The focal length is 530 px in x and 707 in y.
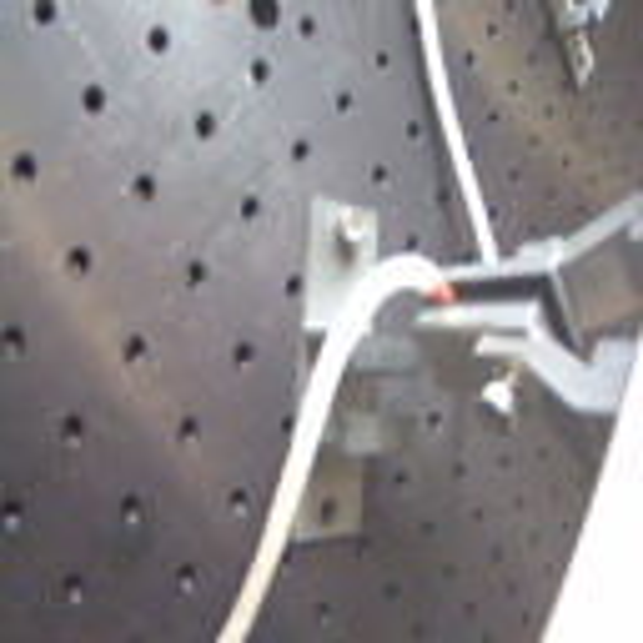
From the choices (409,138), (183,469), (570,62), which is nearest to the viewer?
(183,469)

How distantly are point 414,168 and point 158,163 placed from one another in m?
0.10

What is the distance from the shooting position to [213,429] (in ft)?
0.50

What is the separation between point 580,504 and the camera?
0.935 ft

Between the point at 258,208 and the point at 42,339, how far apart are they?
7.1cm

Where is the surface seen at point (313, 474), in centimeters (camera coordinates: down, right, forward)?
(3.6, -0.4, 16.8)

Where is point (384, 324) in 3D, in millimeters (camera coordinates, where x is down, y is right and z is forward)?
(0, 21, 189)

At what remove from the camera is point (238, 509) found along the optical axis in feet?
0.52

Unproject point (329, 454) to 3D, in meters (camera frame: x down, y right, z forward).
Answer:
(0.032, 0.001, 0.171)

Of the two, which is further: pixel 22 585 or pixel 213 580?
pixel 213 580

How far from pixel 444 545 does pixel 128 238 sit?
0.15m

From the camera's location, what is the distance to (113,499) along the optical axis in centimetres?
13.4

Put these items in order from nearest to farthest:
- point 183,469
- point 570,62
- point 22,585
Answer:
point 22,585 < point 183,469 < point 570,62

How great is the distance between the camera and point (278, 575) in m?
0.16

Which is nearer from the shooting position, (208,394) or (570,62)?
(208,394)

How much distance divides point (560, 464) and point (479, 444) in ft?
0.25

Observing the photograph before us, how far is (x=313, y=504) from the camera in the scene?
6.63 inches

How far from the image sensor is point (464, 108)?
0.21 m

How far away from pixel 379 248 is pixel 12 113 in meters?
0.12

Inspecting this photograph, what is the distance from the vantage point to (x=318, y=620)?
0.575ft

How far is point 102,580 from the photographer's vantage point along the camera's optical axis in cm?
13.1

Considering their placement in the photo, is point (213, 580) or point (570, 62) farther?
point (570, 62)
